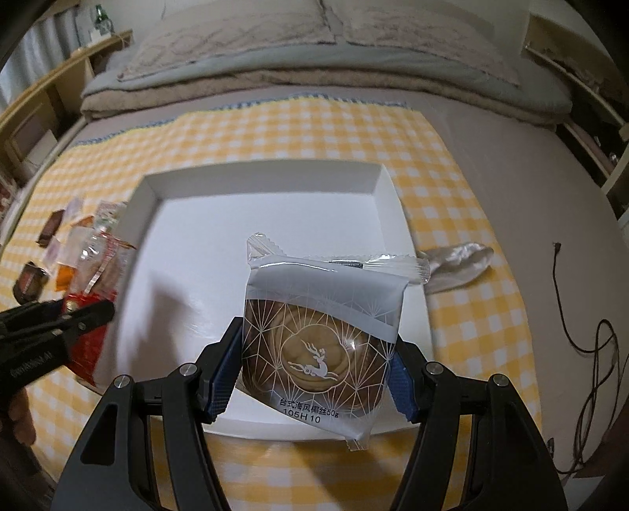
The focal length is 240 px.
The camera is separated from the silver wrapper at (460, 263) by 238 millimeters.
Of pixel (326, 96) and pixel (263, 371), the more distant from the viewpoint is pixel (326, 96).
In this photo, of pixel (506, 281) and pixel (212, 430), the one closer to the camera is pixel (212, 430).
